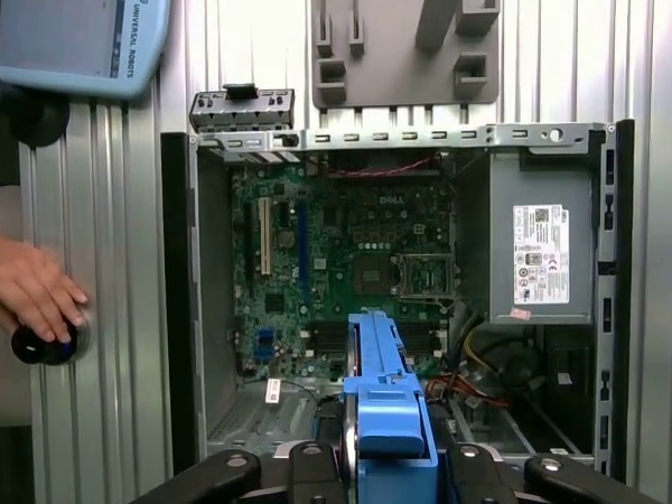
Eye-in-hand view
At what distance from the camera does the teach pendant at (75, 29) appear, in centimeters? approximately 49.5 cm
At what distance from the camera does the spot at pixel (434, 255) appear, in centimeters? approximately 47.6 cm
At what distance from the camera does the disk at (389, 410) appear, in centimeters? approximately 12.2 cm
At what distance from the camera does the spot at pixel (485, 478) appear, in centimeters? approximately 9.8 cm
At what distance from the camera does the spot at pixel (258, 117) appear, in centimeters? approximately 38.2 cm
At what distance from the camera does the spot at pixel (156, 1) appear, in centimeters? approximately 48.0 cm
